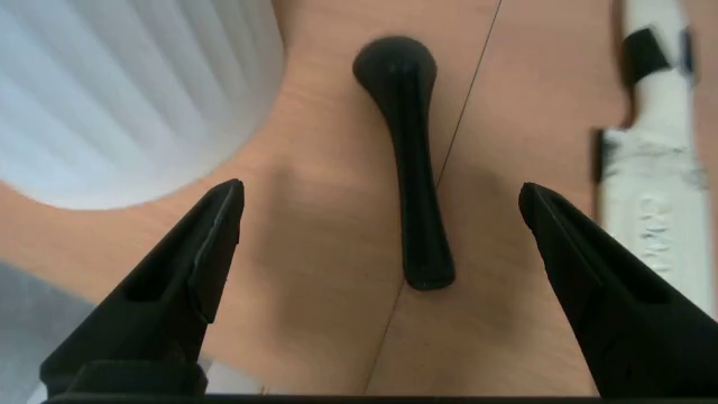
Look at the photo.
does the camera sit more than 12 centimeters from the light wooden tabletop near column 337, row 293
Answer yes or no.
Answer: Yes.
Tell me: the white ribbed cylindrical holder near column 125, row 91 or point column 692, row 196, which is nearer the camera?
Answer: The white ribbed cylindrical holder near column 125, row 91.
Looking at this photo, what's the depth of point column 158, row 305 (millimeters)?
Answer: 71 millimeters.
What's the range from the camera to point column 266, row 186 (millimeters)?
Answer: 194 millimeters.
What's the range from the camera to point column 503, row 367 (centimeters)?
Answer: 15.6 centimeters.
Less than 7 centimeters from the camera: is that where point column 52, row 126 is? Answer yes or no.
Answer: No.
